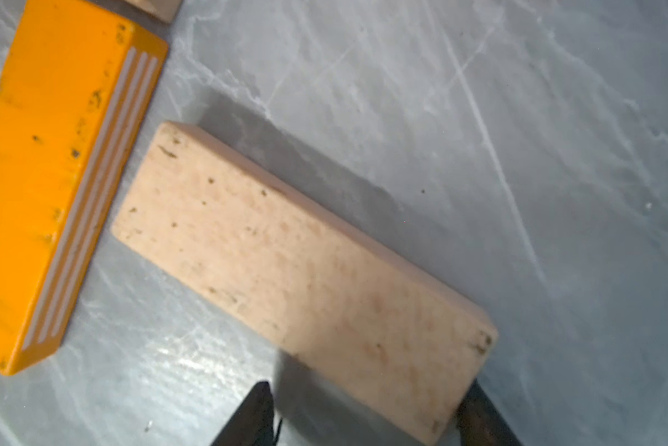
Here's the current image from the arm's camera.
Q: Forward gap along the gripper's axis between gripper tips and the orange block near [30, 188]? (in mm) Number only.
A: 17
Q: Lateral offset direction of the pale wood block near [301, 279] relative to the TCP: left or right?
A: left
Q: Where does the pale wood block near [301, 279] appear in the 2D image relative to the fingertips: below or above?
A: above
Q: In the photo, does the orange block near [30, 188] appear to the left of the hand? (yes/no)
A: yes
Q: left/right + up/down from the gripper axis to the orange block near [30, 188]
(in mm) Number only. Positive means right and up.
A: (-82, 48)
